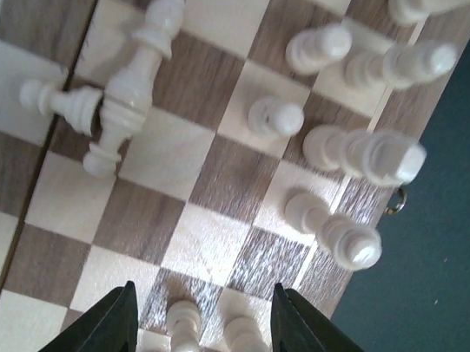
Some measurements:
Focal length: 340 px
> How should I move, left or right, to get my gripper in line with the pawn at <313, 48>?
Right.
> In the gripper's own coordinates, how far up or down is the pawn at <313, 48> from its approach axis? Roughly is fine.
Up 0.06 m.
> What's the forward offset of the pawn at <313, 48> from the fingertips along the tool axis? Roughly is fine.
0.05 m.
